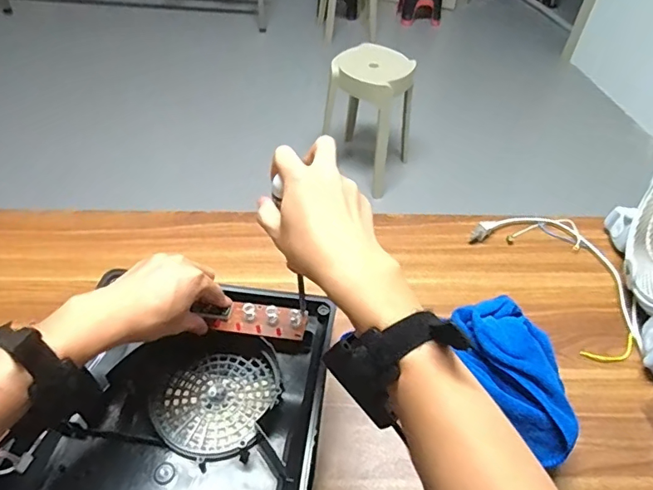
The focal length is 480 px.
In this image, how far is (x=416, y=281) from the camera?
635 millimetres

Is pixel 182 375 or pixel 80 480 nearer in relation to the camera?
pixel 80 480

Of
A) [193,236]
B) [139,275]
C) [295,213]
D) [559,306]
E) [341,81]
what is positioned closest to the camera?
[295,213]

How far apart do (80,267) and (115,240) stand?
0.186ft

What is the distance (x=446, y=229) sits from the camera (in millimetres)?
706

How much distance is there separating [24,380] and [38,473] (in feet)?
0.51

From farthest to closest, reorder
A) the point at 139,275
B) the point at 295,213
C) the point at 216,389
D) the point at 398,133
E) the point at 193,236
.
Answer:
the point at 398,133 > the point at 193,236 > the point at 216,389 > the point at 139,275 > the point at 295,213

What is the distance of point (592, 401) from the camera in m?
0.53

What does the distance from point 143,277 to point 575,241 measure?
0.59m

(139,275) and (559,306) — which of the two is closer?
(139,275)

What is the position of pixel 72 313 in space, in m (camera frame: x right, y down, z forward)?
(-0.203, 0.055, 0.388)

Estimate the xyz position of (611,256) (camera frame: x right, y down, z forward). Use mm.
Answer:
(407, 16, 694)

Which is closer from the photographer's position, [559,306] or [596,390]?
[596,390]

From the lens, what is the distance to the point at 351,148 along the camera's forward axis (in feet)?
6.69

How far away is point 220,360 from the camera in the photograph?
1.744ft

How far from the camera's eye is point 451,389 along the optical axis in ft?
0.95

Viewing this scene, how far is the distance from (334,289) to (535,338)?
264 mm

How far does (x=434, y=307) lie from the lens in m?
0.61

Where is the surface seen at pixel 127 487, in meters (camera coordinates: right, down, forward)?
(-0.182, 0.222, 0.444)

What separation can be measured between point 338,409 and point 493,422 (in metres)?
0.26

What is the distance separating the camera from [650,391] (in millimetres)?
543

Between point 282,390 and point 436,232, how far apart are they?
1.098ft

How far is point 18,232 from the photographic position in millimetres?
668
